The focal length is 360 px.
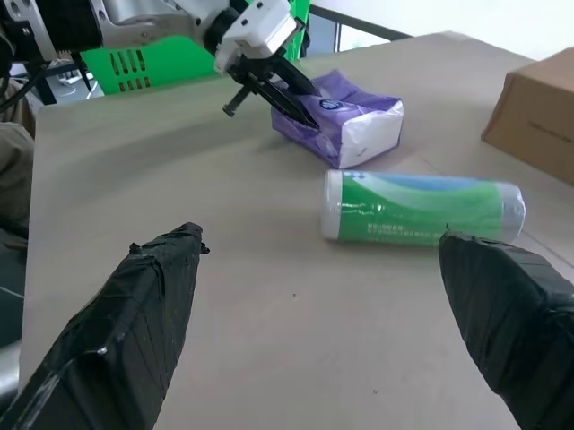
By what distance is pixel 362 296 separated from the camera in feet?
0.831

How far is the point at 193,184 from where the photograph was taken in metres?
0.352

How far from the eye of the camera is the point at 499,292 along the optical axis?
0.237 ft

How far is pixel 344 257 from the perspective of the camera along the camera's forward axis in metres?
0.280

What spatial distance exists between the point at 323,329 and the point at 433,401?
0.075 meters

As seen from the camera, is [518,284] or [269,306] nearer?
[518,284]

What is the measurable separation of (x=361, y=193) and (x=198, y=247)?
0.613 feet

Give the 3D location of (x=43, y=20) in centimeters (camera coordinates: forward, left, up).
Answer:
(29.5, 20.0, 16.4)

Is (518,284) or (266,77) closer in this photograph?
(518,284)

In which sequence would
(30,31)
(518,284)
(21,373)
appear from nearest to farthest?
(518,284) → (21,373) → (30,31)

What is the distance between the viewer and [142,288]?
0.066 metres

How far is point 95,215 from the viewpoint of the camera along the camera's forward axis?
320mm

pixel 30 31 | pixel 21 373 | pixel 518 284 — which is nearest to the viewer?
pixel 518 284

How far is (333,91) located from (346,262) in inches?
7.97

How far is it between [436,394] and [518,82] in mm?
324

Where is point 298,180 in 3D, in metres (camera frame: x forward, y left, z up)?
(0.355, -0.016, 0.034)

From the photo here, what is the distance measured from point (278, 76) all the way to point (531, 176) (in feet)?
0.920

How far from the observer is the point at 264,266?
272 millimetres

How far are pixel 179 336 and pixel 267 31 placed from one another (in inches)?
11.00

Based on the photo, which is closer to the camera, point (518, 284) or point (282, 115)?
point (518, 284)

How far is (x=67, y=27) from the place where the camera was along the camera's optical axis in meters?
0.306

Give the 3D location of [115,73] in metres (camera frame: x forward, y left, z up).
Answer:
(0.503, 0.239, 0.203)

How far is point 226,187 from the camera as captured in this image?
0.346 metres
